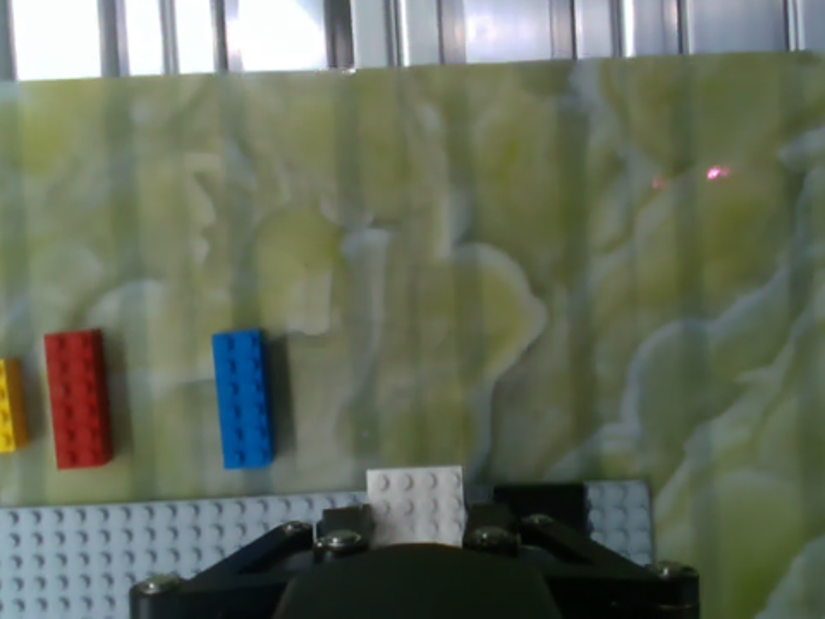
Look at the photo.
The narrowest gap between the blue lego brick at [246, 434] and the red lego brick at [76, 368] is 3.7 cm.
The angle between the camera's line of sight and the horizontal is 88°.
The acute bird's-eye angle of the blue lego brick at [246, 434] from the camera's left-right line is 85°.
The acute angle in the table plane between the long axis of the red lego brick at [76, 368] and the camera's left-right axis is 84°.
